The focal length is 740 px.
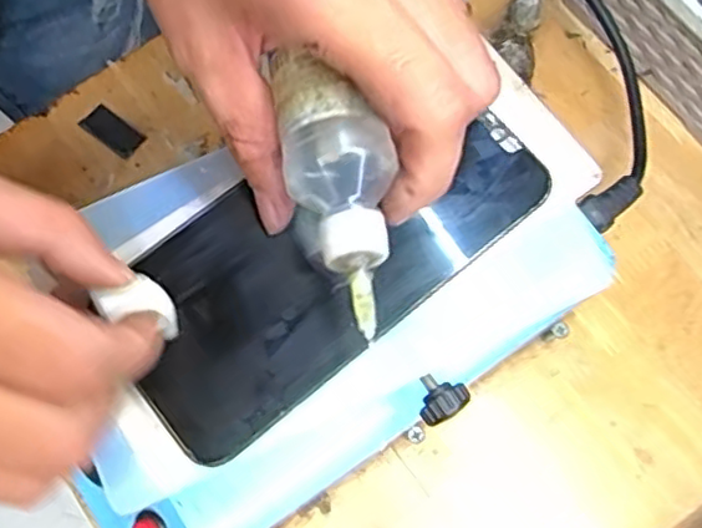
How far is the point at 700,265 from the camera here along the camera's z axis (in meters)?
0.392

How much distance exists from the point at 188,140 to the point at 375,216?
0.774ft

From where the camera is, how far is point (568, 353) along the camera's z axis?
0.383 metres

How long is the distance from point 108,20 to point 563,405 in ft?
1.549

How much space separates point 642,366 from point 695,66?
0.513 feet

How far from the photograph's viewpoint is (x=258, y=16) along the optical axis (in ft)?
0.689

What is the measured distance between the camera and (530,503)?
1.189 ft

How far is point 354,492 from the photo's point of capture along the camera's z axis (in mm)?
365

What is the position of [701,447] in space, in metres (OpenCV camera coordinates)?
(0.171, 0.090, 0.362)

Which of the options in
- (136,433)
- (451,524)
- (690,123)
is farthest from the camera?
(690,123)

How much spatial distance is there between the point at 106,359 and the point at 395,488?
206 mm

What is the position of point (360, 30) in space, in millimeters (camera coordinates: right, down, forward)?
(3, -63, 199)

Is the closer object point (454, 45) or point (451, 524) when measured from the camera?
point (454, 45)

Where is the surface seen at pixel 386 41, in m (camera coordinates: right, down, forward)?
(0.010, -0.060, 0.199)

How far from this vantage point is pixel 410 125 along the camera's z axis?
0.674 feet

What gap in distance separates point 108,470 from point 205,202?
97 millimetres

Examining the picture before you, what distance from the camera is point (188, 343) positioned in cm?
24.9

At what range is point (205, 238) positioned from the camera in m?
0.261

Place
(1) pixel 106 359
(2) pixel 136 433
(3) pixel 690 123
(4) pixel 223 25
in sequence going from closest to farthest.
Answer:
1. (1) pixel 106 359
2. (4) pixel 223 25
3. (2) pixel 136 433
4. (3) pixel 690 123

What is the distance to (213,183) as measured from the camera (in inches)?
10.61

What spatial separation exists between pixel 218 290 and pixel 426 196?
0.272 ft

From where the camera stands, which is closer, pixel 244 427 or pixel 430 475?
pixel 244 427

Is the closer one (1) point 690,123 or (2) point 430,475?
(2) point 430,475
